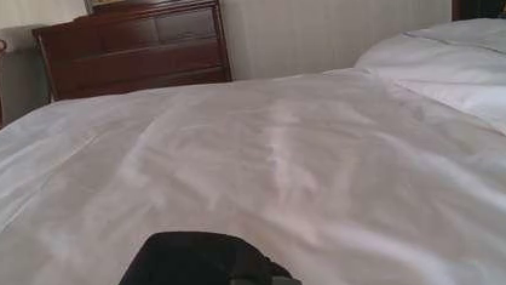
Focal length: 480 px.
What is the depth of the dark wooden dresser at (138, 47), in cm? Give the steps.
True size ≈ 113.2 cm
Edges: (44, 58), (224, 38)
Size in the image = sqrt((224 - 44)^2 + (58 - 38)^2) = 181 px
Distance from the camera = focal length * true size / size in the image = 480 * 113.2 / 181 = 300.2 cm
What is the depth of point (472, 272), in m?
0.416
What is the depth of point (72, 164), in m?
0.853
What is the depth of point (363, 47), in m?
3.328
